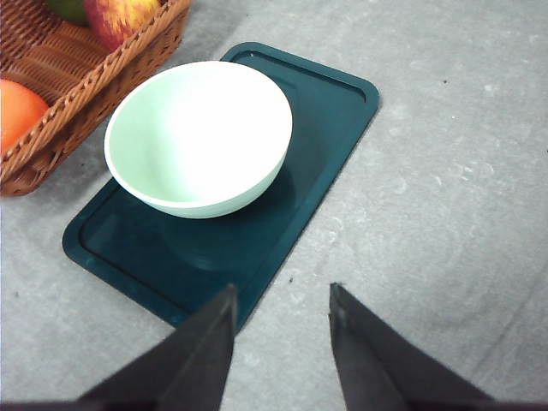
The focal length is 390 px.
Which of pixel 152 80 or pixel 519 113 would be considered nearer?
pixel 152 80

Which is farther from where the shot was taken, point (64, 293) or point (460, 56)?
point (460, 56)

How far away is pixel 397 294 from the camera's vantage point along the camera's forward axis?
271 millimetres

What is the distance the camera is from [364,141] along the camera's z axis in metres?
0.34

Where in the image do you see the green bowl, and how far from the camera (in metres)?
[199,138], 0.326 metres

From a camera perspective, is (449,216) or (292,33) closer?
(449,216)

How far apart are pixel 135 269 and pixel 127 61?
0.557ft

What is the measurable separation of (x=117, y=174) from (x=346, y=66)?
0.24m

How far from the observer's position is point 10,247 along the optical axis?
309 millimetres

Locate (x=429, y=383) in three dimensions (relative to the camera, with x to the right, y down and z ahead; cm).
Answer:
(2.7, 3.3, 7.1)

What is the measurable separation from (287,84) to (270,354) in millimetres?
243

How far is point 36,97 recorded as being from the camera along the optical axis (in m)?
0.33

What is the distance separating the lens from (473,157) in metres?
0.32

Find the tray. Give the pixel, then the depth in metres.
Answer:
(325, 128), 0.342 metres

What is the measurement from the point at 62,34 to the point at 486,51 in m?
0.44

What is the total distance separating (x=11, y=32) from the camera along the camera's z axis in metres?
0.41

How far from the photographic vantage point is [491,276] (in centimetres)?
27.2

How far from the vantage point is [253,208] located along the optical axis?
30.9cm

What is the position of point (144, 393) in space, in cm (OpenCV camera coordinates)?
(-2.4, 3.3, 6.9)
